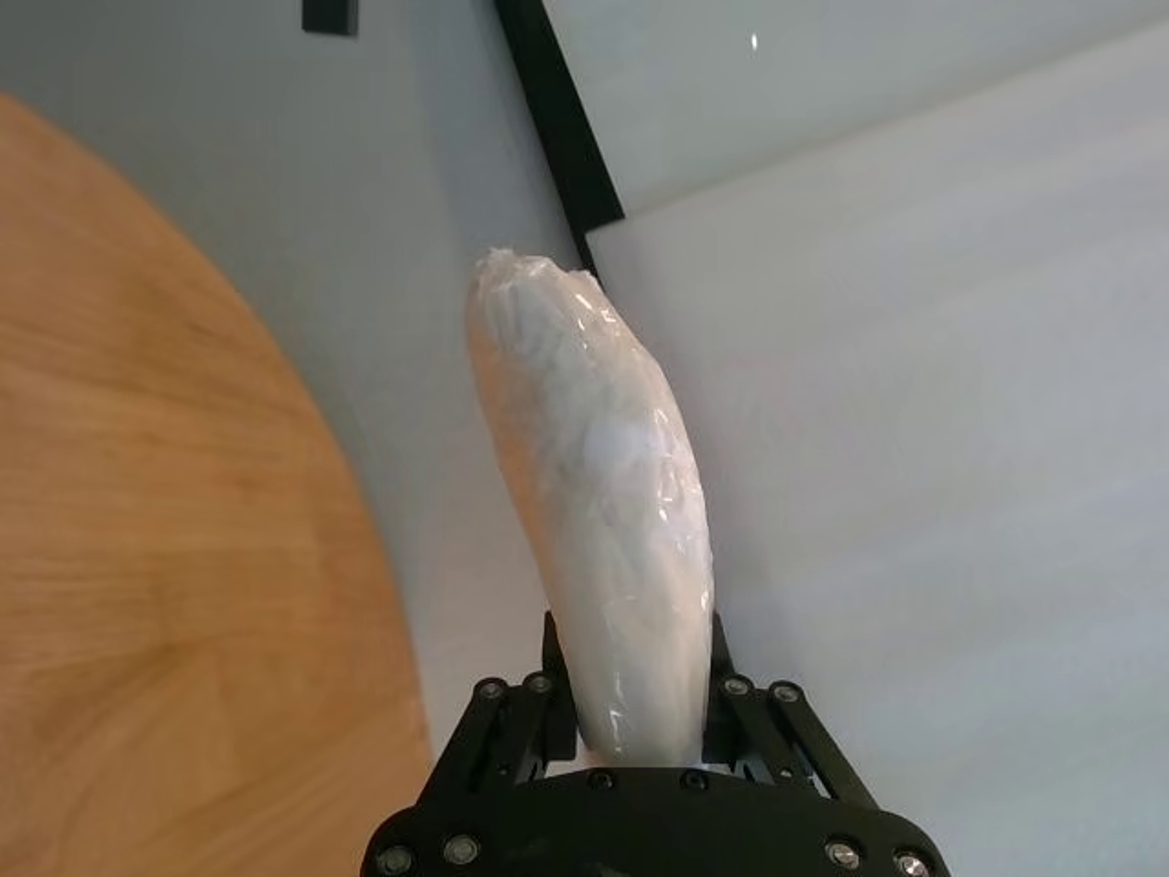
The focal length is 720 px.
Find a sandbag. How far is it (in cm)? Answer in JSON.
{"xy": [605, 530], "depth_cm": 14.1}
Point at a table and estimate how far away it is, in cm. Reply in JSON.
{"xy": [167, 549], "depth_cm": 36.4}
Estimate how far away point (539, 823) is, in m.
0.106
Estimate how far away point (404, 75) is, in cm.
85.8
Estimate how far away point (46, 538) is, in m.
0.297
